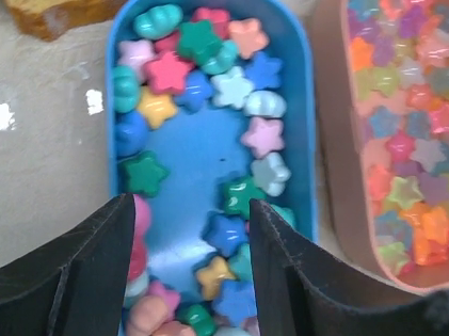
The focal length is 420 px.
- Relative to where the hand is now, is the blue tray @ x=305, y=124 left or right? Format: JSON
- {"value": "right"}
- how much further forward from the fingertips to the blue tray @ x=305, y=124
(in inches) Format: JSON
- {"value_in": 2.7}
